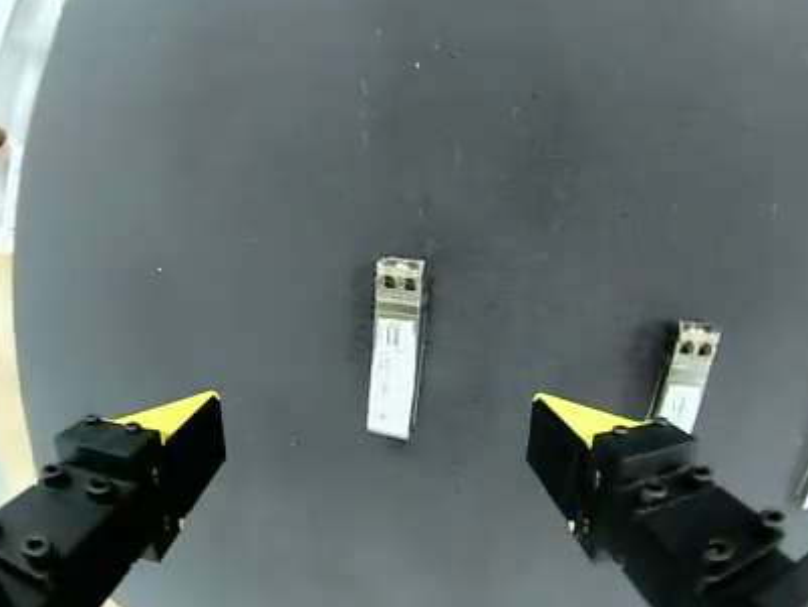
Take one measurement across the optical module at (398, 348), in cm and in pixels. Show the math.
True size ≈ 1.6 cm
Endpoints: (372, 347), (422, 350)
Size in pixels = √((422 - 372)² + (350 - 347)²) = 50 px
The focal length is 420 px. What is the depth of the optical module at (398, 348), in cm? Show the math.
Depth = focal length · true size / size in pixels = 420 · 1.6 / 50 = 13.4 cm
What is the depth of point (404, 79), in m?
0.134
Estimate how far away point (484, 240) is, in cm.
12.5
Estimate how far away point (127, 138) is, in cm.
18.3
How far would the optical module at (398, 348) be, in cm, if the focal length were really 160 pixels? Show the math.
Depth = focal length · true size / size in pixels = 160 · 1.6 / 50 = 5.1 cm
